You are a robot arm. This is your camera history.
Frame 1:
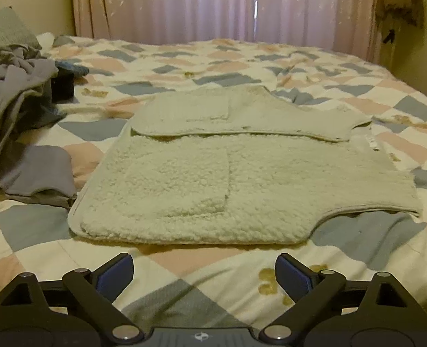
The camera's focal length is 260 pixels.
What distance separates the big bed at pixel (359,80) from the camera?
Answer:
I'd say 87.3 cm.
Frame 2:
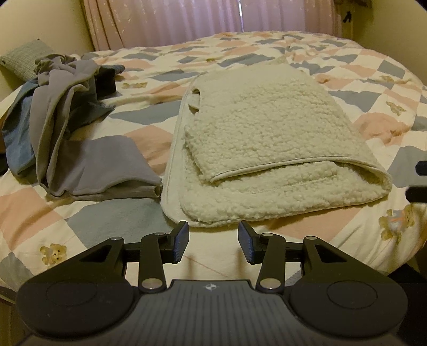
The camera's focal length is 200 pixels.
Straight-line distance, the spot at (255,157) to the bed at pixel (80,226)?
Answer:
Roughly 25.6 cm in a straight line.
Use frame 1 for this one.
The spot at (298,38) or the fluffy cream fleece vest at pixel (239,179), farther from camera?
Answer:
Farther: the spot at (298,38)
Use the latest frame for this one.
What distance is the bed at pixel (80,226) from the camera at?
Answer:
The bed at pixel (80,226) sits about 23.1 cm away.
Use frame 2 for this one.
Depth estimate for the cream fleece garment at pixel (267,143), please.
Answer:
Close to 24.5 cm.
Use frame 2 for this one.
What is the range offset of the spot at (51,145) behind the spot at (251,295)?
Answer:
My estimate is 20.5 cm.
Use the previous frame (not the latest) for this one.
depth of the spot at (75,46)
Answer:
The spot at (75,46) sits about 108.2 cm away.
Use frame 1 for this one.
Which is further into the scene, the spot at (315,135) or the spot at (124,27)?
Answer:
the spot at (124,27)
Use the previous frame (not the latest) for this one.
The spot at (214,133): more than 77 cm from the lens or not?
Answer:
no
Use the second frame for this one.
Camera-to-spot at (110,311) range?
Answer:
About 4.3 cm.
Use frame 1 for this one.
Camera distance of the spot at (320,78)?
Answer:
Roughly 92.4 cm.
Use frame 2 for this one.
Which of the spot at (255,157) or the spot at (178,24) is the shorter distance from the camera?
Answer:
The spot at (255,157) is closest.
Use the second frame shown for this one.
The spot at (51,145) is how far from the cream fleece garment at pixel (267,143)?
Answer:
Around 34.9 cm.
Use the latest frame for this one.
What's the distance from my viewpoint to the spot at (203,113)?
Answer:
It's roughly 32.3 cm from the lens.
